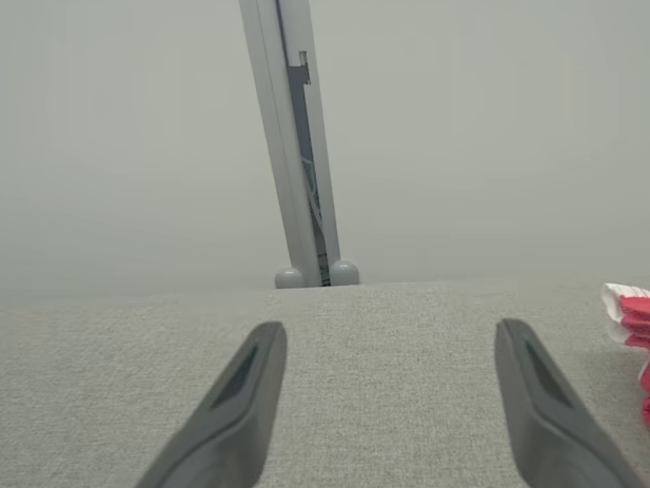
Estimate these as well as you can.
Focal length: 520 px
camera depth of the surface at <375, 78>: 23.9in.
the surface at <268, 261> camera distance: 28.1in.
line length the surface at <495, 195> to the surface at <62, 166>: 21.2in.
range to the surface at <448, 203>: 25.8in.
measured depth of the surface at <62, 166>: 27.2in.
